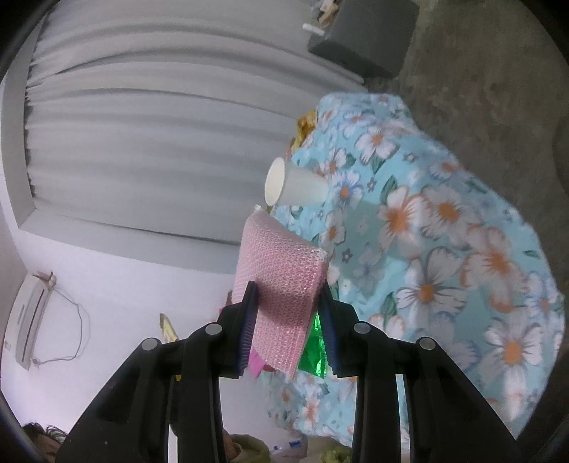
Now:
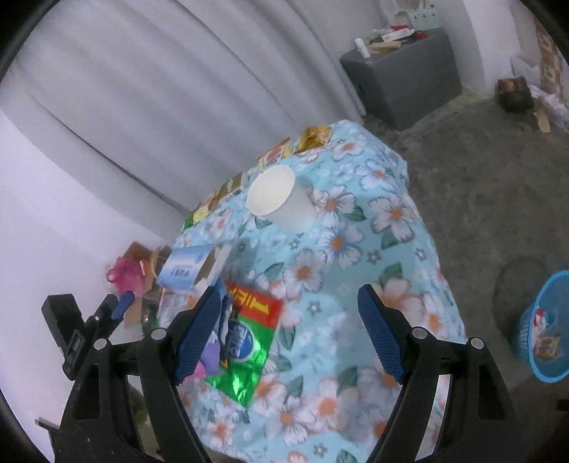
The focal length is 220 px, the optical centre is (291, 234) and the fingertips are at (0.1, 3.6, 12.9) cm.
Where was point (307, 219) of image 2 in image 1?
[322, 189]
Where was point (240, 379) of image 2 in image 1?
[313, 351]
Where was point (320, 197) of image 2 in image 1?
[325, 166]
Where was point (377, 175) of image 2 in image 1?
[354, 120]
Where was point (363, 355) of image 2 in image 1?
[392, 277]
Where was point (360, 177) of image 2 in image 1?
[342, 131]
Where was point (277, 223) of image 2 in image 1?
[305, 206]
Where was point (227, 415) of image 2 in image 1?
[313, 393]
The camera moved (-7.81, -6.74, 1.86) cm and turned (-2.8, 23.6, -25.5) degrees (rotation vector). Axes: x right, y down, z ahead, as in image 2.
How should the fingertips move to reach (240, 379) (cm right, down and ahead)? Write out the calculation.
Same point in image 1: (313, 351)
Lens distortion: too large to triangulate
Depth by eye ~ 22.9 cm
Right of the camera ~ -6.4 cm
Down from the camera ~ 18.3 cm
From the fingertips = (right, down, depth) - fingertips = (-6.4, 18.3, 22.9) - (0.1, 3.6, 12.9) = (-6.5, 14.7, 10.0) cm
Between the fingers? no
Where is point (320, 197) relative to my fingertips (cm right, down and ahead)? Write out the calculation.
Same point in image 1: (325, 166)
Lens distortion: small
With the camera's turn undone = (325, 166) rotated by (2.8, -23.6, 25.5) degrees = (265, 156)
Shift in x = 265 - 320 = -55 px
Pixels from centre = 265 - 291 = -26 px
Depth = (focal length * move right - pixels from centre * move ahead) / shift = (220 * (-7.81) - (-26) * 1.86) / (-55) = (-1718.2 - (-48.36)) / (-55) = -1669.84 / (-55) = 30.4 cm
Right of the camera = (x - centre x) * depth / focal length = (320 - 291) * 30.4 / 220 = 4.0 cm
Down from the camera = (y - centre y) * depth / focal length = (197 - 234) * 30.4 / 220 = -5.1 cm
From the fingertips = (right, down, depth) - fingertips = (4.0, -5.1, 30.4) - (0.1, 3.6, 12.9) = (3.9, -8.7, 17.5) cm
Between the fingers? no
